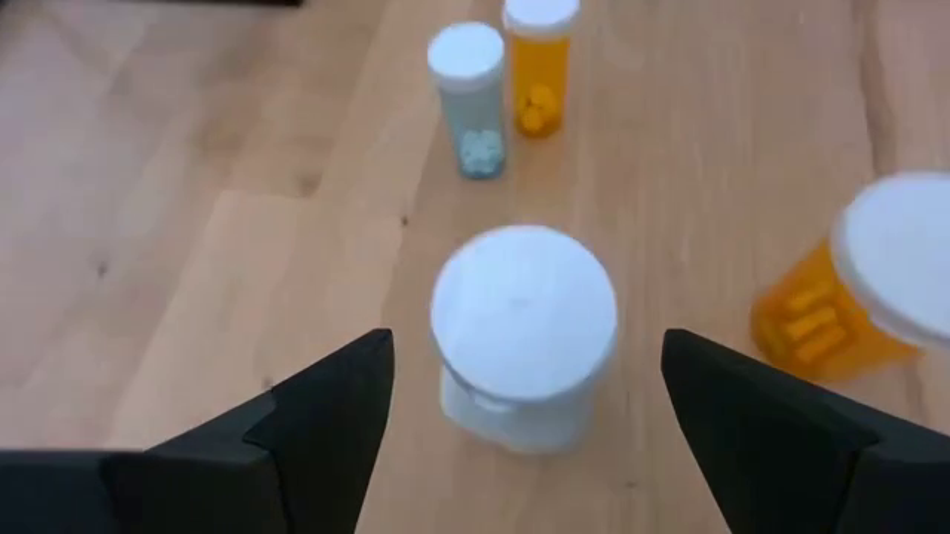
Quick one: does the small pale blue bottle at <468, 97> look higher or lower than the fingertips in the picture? higher
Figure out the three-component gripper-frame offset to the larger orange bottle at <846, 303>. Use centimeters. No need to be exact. right by 8 centimeters; up by 1 centimeter; forward by 2 centimeters
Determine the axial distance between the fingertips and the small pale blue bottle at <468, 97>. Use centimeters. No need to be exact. around 8 centimeters
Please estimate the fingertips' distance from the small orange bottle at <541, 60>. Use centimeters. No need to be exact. around 12 centimeters
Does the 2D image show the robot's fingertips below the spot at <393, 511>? no
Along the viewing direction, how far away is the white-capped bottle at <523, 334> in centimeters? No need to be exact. around 9 centimeters
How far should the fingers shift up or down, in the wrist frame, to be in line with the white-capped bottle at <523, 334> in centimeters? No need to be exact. up by 1 centimeter
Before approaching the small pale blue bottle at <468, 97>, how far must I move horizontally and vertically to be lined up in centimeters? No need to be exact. left by 1 centimeter; up by 6 centimeters
